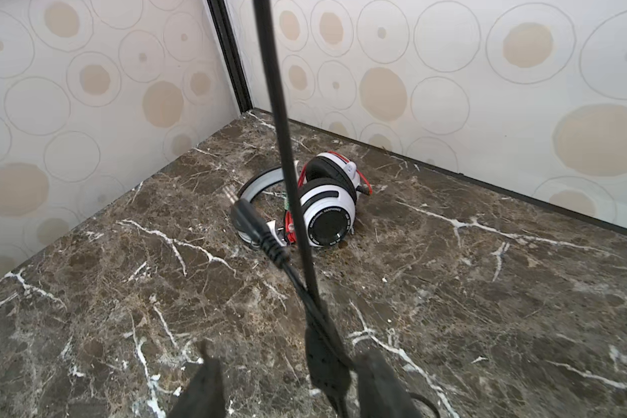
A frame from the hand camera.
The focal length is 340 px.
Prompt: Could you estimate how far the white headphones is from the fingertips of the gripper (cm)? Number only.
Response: 40.7

